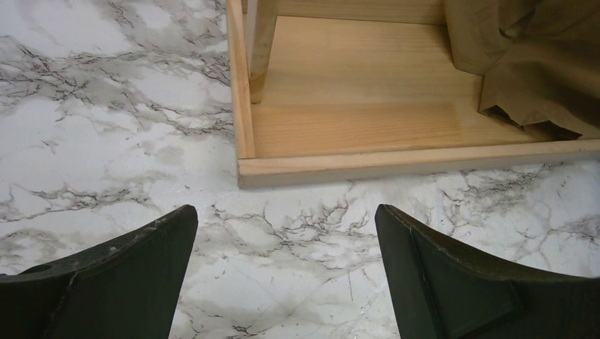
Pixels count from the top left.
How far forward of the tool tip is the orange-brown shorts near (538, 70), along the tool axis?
27.4cm
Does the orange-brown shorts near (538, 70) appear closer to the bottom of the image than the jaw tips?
No
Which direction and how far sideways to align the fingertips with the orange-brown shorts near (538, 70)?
Right: 31.8cm
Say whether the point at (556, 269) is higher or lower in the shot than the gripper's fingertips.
Lower
